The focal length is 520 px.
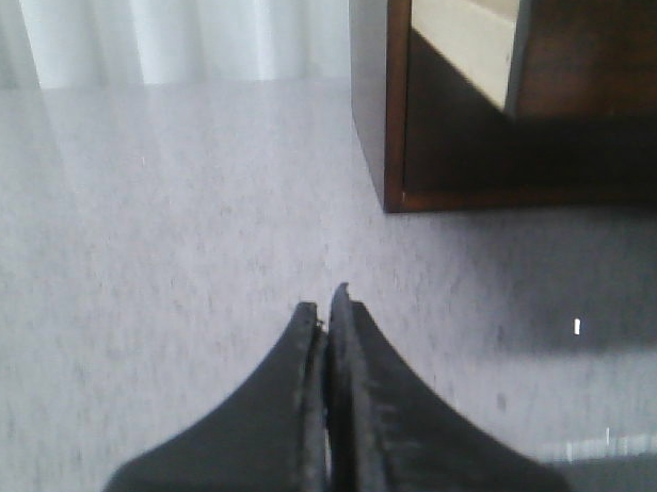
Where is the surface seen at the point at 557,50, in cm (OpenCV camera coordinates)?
(6.4, -5.5, 14.4)

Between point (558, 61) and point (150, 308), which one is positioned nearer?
point (558, 61)

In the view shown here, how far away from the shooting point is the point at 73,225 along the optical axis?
1.141 ft

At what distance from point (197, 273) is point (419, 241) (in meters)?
0.130

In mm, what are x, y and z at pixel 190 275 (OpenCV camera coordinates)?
(-76, 16, 288)

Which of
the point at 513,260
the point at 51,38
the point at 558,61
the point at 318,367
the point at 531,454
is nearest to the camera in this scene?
the point at 318,367

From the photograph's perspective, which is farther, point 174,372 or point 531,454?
point 174,372

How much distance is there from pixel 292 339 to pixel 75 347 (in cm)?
17.9

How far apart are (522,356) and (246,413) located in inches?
7.18

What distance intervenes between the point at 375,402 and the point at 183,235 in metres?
0.276

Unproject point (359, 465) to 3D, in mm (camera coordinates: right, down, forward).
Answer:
(4, 29, 71)

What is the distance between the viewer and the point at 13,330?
0.827 ft

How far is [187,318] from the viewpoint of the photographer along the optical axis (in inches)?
10.03

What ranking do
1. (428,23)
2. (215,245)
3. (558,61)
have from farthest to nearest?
(215,245), (428,23), (558,61)

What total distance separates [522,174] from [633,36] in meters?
0.193

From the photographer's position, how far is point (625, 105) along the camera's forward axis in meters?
0.152

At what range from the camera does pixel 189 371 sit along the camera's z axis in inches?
8.85

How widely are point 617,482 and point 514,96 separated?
139 millimetres

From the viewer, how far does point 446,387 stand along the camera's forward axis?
21.2 centimetres

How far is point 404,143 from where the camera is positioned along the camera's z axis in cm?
32.0

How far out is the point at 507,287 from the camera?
268mm

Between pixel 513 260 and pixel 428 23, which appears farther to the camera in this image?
pixel 513 260

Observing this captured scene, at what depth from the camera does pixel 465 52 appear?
19.8 centimetres
